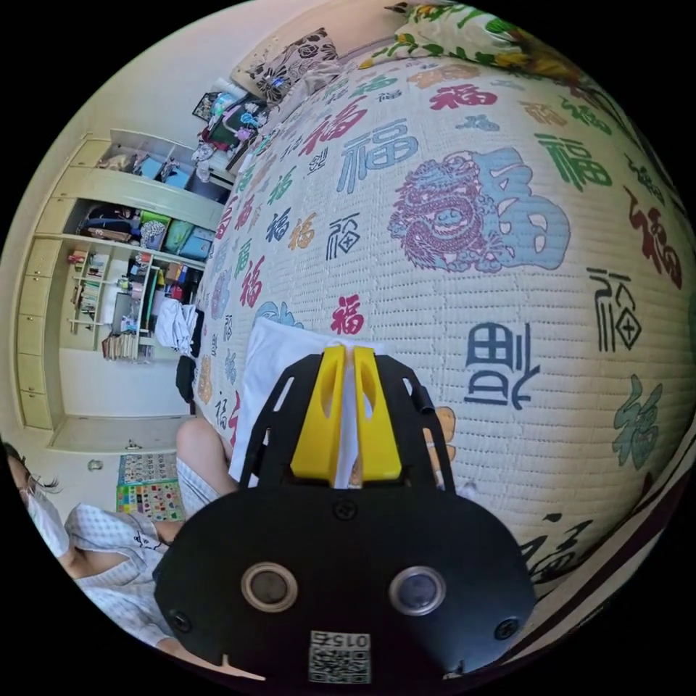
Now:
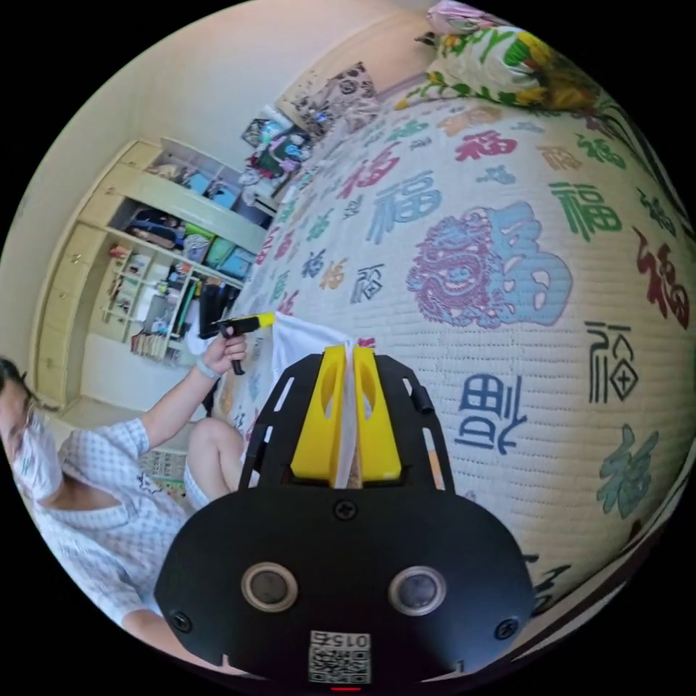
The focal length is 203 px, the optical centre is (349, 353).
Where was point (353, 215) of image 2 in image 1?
[319, 169]
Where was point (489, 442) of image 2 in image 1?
[502, 398]
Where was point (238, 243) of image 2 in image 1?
[196, 222]
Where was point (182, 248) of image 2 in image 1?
[139, 238]
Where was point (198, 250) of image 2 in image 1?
[155, 237]
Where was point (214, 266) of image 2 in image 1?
[174, 251]
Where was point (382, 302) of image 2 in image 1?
[362, 254]
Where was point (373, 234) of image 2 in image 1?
[343, 184]
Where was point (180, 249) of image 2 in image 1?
[137, 240]
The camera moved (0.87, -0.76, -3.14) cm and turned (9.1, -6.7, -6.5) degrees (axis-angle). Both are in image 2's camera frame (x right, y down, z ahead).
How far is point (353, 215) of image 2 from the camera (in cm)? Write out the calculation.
Match in image 1: (319, 169)
Lens distortion: too large to triangulate
Depth ≈ 38.0 cm
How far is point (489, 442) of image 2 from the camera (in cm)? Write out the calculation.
Match in image 1: (502, 398)
Lens distortion: too large to triangulate
Depth ≈ 14.1 cm
